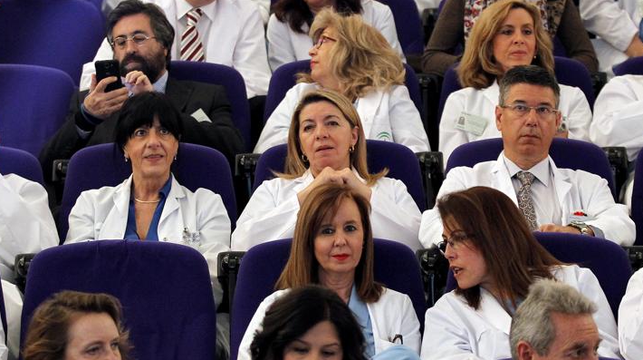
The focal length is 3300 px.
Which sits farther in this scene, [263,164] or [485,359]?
[263,164]

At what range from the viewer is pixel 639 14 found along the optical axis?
1333cm

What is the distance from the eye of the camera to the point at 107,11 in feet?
45.9

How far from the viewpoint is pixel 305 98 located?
33.2 feet

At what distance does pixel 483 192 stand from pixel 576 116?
9.24 ft

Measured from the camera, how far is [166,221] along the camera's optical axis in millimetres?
9879

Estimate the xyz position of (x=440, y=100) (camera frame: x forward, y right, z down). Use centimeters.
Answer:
(1181, 43, -29)

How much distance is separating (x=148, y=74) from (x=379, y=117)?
31.4 inches

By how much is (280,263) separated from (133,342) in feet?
1.61

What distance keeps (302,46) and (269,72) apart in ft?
0.55

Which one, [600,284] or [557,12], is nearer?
[600,284]

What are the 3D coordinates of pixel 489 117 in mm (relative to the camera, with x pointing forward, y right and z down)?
(11138, 567, -211)

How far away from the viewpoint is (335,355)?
24.2 feet

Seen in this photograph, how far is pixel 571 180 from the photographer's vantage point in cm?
993

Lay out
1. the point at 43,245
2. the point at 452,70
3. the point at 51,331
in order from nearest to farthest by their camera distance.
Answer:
the point at 51,331 → the point at 43,245 → the point at 452,70

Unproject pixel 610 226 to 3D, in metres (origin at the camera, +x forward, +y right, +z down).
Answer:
(9.57, 0.84, 0.13)

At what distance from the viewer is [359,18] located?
11.6 meters

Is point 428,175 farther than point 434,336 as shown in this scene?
Yes

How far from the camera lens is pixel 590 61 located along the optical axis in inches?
497

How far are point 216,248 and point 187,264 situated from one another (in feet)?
3.46

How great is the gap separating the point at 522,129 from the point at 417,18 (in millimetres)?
3441

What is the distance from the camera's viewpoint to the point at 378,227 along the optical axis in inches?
379

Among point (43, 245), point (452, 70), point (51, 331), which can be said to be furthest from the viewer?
point (452, 70)
